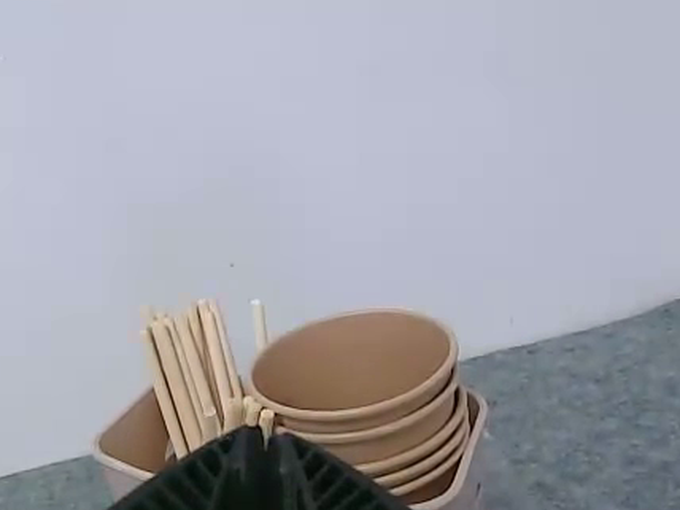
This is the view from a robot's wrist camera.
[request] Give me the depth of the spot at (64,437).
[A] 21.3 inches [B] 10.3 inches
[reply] A
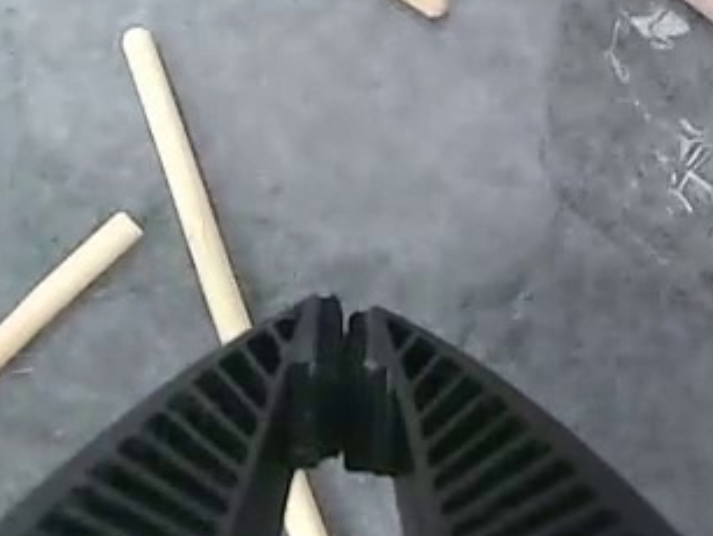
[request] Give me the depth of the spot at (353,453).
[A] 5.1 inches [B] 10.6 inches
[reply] A
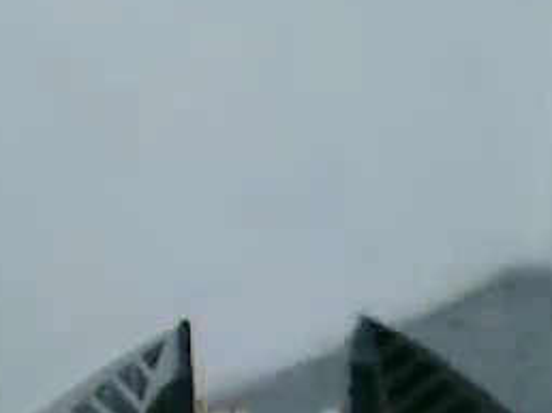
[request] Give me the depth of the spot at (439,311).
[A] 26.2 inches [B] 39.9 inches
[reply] A
